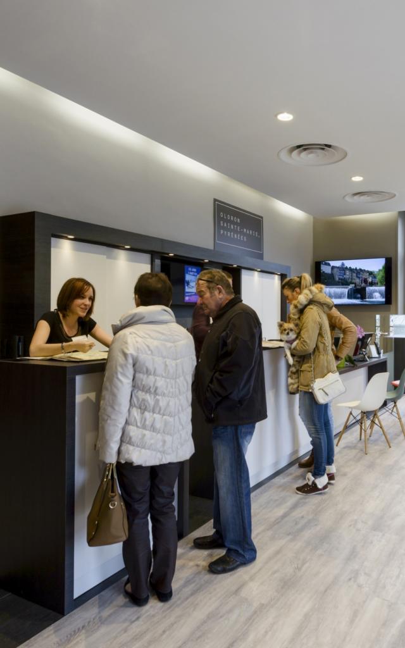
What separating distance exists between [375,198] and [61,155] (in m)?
4.88

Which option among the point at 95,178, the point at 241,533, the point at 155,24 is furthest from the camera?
the point at 95,178

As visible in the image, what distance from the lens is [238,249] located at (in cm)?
681

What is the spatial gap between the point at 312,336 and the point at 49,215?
7.03ft

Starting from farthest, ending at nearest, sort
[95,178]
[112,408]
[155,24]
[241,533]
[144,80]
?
1. [95,178]
2. [144,80]
3. [155,24]
4. [241,533]
5. [112,408]

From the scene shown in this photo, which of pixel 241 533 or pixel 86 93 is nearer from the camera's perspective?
pixel 241 533

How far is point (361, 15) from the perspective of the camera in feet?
9.40

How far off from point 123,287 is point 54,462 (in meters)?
2.69

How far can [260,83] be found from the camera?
370cm

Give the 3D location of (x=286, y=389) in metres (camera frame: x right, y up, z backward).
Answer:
(0.69, -0.54, -4.00)

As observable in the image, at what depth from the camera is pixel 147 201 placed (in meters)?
5.21

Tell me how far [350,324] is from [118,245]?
85.5 inches

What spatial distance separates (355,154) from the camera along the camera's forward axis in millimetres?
5320

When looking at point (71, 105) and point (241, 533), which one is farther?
point (71, 105)

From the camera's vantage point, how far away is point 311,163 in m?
5.55

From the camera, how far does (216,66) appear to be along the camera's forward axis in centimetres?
345

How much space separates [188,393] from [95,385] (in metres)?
0.42

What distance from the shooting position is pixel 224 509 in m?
2.49

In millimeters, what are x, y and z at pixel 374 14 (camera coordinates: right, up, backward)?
(1001, 1804, -2854)

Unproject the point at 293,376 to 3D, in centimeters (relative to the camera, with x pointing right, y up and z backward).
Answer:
(68, -39, -365)

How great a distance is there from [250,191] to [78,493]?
5805 mm

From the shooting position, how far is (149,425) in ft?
6.62
